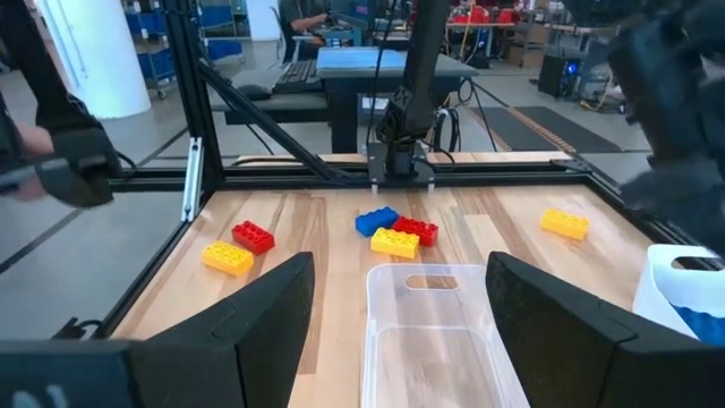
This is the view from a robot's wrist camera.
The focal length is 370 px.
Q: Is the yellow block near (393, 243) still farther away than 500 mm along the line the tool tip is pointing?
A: No.
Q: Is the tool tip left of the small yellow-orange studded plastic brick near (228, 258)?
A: No.
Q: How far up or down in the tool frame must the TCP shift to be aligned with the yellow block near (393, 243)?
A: The up/down move of the end effector in its own frame that lines it up with the yellow block near (393, 243) is 180 mm down.
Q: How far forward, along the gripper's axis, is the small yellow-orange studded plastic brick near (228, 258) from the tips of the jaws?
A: The small yellow-orange studded plastic brick near (228, 258) is 339 mm ahead.
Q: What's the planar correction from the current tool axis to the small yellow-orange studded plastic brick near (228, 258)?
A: To center the small yellow-orange studded plastic brick near (228, 258) on the tool axis, the gripper moves 200 mm left and 187 mm down.
